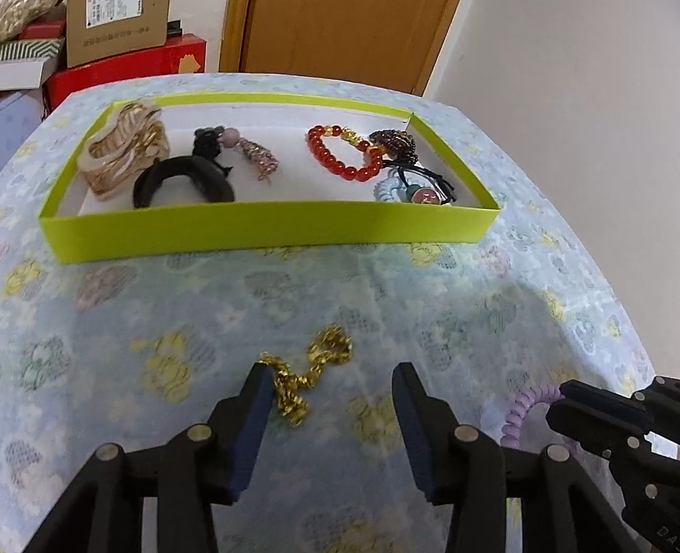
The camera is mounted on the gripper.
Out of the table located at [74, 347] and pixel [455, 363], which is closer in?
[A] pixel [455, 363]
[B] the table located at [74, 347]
B
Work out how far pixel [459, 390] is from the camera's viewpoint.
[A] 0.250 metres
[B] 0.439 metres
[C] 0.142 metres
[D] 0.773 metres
C
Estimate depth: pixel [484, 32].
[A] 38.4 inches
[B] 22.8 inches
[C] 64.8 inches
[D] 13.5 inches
A
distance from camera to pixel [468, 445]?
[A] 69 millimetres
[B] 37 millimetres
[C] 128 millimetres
A
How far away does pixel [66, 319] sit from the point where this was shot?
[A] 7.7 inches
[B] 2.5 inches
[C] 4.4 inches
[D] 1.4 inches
C
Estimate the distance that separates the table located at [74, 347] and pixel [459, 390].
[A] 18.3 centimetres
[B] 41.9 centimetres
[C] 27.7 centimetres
A
